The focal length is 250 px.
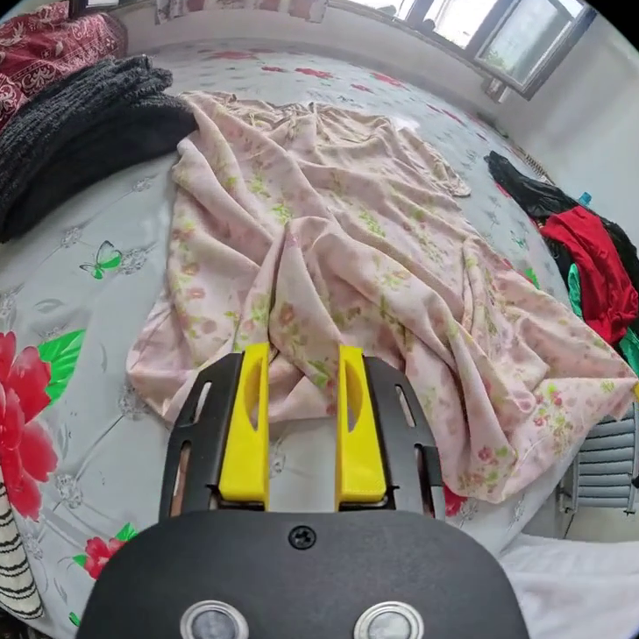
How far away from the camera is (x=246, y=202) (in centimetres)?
25.1

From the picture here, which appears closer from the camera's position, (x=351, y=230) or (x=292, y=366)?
(x=292, y=366)

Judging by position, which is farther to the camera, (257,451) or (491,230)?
(491,230)

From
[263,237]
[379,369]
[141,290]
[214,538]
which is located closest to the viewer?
[214,538]

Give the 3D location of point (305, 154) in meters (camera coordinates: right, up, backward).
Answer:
(-0.018, 0.251, -0.332)

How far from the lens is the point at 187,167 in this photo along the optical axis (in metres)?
0.228

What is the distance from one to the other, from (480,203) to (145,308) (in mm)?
625

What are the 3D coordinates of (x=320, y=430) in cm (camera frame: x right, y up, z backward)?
(0.1, -8.7, -18.1)

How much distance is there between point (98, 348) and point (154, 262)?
0.310ft

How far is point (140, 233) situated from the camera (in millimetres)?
209

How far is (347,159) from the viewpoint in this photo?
1.178 feet

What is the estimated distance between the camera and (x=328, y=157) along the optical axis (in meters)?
0.347

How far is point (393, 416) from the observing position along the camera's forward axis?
0.267ft

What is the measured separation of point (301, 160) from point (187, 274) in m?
0.225

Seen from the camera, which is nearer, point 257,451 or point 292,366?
point 257,451

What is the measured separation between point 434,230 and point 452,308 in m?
0.136

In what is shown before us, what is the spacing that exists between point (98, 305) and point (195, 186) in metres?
0.153

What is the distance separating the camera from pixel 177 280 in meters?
0.198

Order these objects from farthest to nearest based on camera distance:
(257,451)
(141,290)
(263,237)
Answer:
(263,237)
(141,290)
(257,451)

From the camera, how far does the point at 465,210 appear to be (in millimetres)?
406

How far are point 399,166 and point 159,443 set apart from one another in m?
0.529

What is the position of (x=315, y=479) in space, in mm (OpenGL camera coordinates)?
(-2, -121, -163)

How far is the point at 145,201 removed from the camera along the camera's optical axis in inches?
8.96
